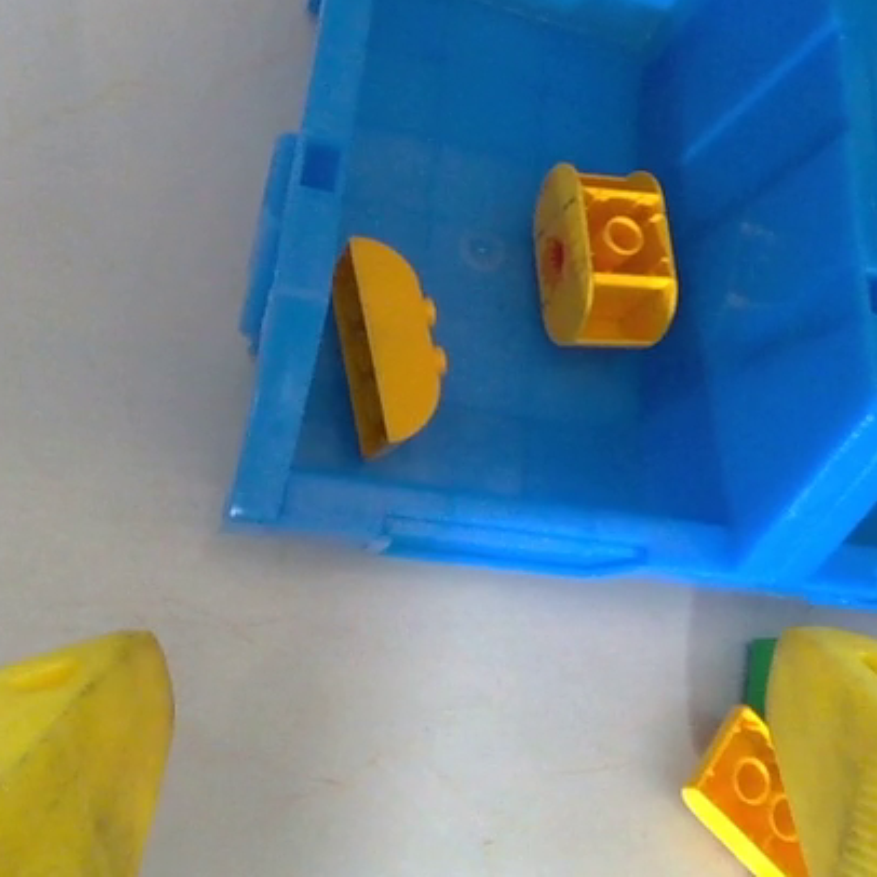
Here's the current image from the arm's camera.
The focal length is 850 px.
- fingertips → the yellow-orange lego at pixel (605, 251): 199 mm
